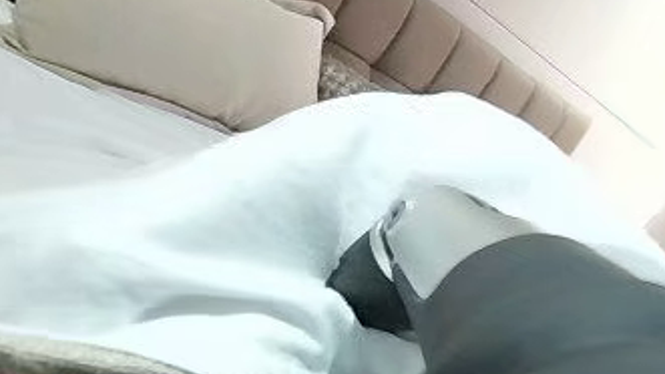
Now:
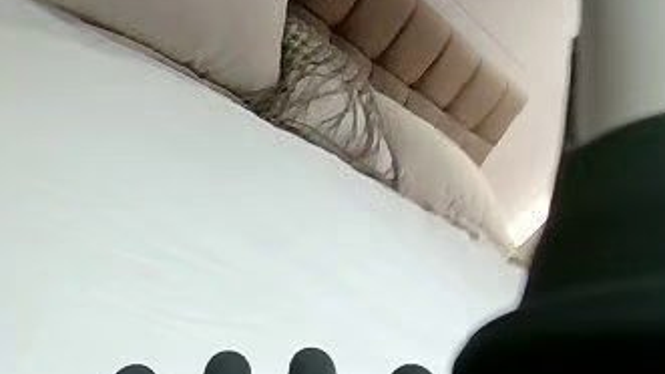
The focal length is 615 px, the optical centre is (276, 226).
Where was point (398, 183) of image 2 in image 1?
hidden
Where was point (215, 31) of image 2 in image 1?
[247, 79]
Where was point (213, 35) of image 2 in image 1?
[245, 84]
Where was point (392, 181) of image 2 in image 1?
hidden
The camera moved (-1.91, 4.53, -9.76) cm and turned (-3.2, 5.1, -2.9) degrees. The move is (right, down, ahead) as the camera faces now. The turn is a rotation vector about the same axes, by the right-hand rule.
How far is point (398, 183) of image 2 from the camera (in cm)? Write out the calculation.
Same point in image 1: hidden, so can't triangulate
Depth by eye ≈ 155.7 cm
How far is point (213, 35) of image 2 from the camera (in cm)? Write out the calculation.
Same point in image 1: (245, 84)
Lens distortion: small
With the camera's turn undone = (245, 84) rotated by (3.2, -5.1, 2.9) degrees = (197, 43)
Shift in x = 197 - 213 = -16 px
Pixels from centre = 197 - 276 = -79 px
Depth = (focal length × move right - pixels from centre × move ahead) / shift = (615 × (-1.91) - (-79) × (-9.76)) / (-16) = (-1174.65 - 771.04) / (-16) = -1945.69 / (-16) = 121.6 cm
